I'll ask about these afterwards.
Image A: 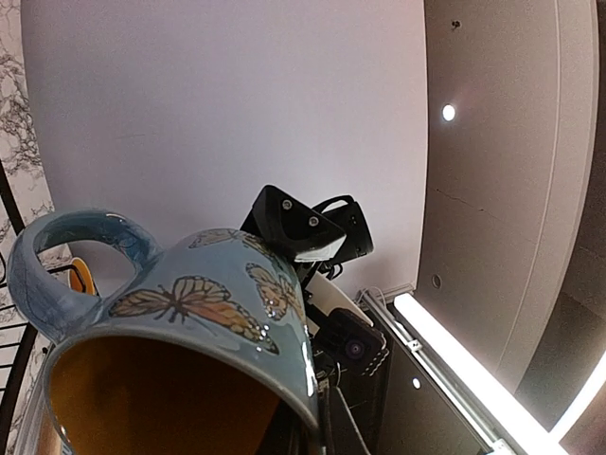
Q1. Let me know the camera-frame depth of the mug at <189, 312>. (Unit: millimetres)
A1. ~74 mm.

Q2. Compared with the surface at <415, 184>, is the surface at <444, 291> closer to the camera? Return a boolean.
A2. False

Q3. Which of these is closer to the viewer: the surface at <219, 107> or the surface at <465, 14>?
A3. The surface at <219, 107>.

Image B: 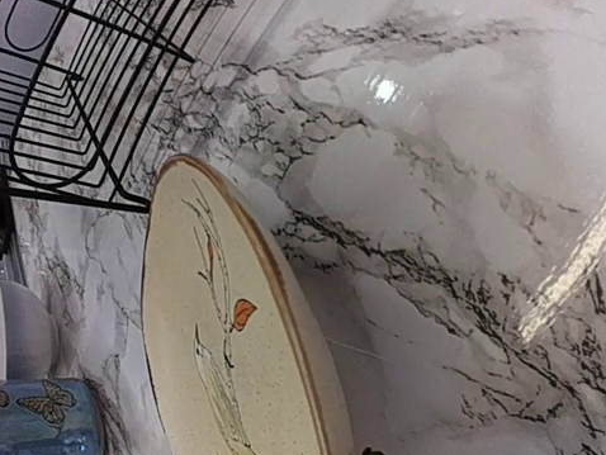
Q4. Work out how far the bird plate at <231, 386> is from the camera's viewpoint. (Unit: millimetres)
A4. ~155 mm.

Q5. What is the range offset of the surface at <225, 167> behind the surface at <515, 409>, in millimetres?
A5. ~113 mm.

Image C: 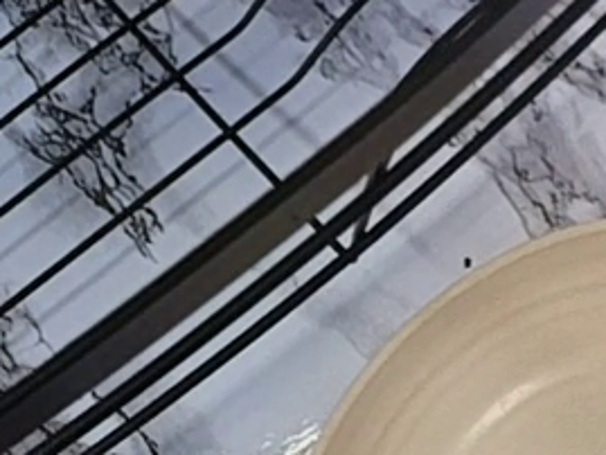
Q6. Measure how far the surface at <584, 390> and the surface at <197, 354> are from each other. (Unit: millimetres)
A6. ~115 mm.

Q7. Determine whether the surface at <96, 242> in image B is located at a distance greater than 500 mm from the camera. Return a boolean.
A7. False

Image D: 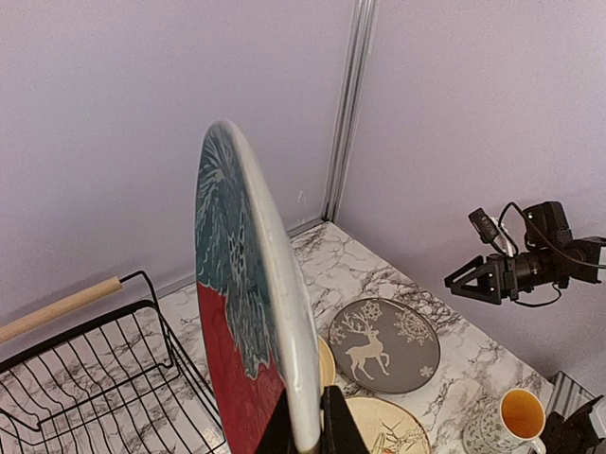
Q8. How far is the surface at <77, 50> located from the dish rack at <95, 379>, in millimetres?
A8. ~513 mm.

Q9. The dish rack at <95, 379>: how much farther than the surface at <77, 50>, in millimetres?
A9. ~116 mm.

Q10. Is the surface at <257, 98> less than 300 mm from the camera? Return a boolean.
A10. False

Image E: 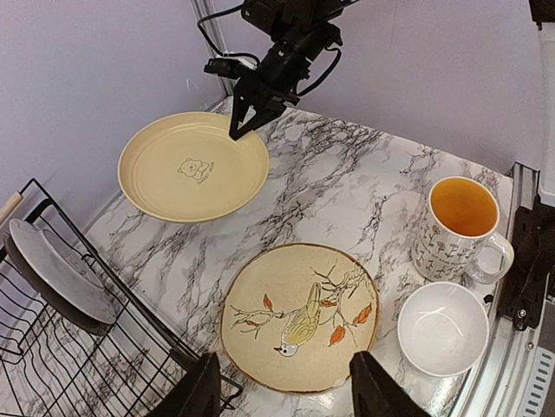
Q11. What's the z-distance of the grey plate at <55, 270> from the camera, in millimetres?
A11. ~273 mm.

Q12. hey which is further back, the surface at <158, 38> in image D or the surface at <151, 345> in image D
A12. The surface at <151, 345> in image D.

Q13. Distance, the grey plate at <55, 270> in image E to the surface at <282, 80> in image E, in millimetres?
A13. ~369 mm.

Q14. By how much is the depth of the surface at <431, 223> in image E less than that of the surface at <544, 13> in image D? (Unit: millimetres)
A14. 52 mm.

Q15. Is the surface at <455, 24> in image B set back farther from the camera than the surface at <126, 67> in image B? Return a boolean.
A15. False

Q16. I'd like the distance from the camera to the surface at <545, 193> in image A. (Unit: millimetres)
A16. ~1419 mm.

